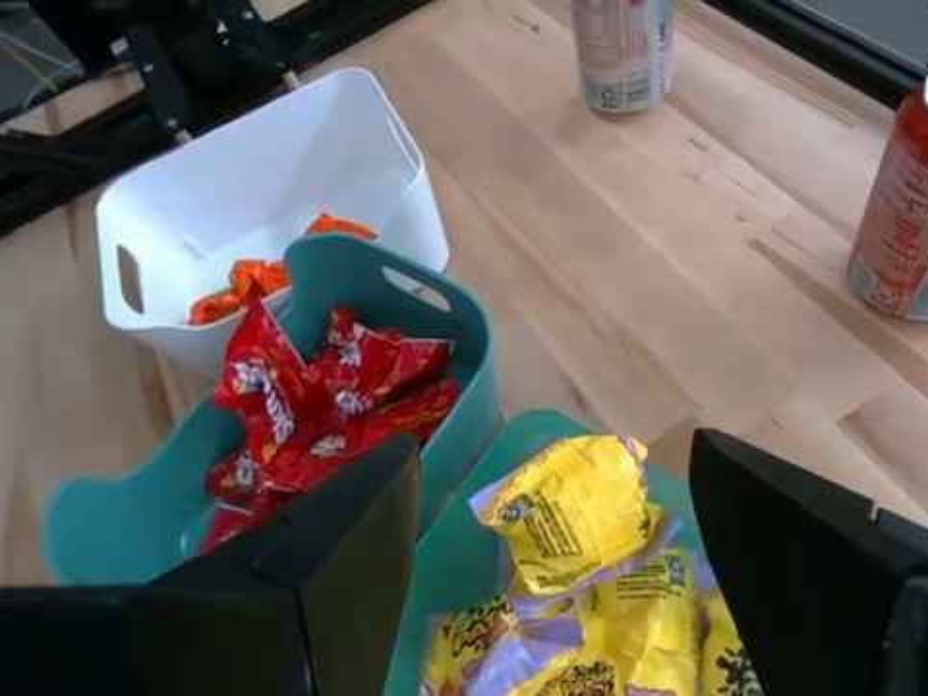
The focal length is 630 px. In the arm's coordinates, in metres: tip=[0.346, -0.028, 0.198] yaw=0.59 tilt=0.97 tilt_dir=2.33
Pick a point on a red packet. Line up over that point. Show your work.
Red packet: at (267, 385)
Spot straight below the gripper: (637, 631)
Error right in the picture ≈ -0.171 m
Error up in the picture ≈ 0.117 m
Picture right, in the arm's axes = (cos(yaw), sin(yaw)) = (cos(0.59), sin(0.59)) = (0.831, 0.556)
Picture up, in the arm's axes = (-sin(yaw), cos(yaw)) = (-0.556, 0.831)
Move = error right × picture right + error up × picture up = -0.171 × (0.831, 0.556) + 0.117 × (-0.556, 0.831) = (-0.207, 0.002) m
New position = tip + move = (0.346, -0.028) + (-0.207, 0.002) = (0.139, -0.026) m
Distance to move = √((-0.207)² + 0.002²) = 0.207 m
Lined up already (within 0.02 m)? 0.207 ≥ 0.02, so no
